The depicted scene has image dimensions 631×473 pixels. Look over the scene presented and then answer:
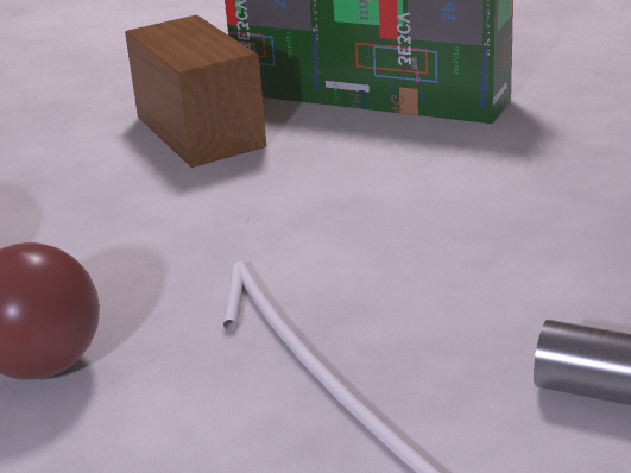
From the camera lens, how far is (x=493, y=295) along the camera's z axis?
513 mm

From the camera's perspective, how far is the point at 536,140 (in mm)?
651

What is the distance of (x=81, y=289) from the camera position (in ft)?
1.508

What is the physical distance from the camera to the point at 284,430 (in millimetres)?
439

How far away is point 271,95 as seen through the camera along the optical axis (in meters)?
0.729

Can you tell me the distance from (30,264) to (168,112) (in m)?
0.222

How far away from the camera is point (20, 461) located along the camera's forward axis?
43.2cm

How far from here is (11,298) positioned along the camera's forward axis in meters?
0.444

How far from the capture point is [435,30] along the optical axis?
26.02 inches

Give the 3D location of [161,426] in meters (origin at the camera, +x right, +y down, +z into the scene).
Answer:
(-0.060, 0.074, 0.446)

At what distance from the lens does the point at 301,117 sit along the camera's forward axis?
2.304ft

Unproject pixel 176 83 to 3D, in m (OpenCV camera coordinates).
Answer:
(-0.076, -0.084, 0.628)

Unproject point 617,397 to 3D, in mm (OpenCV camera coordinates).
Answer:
(113, 60, 431)
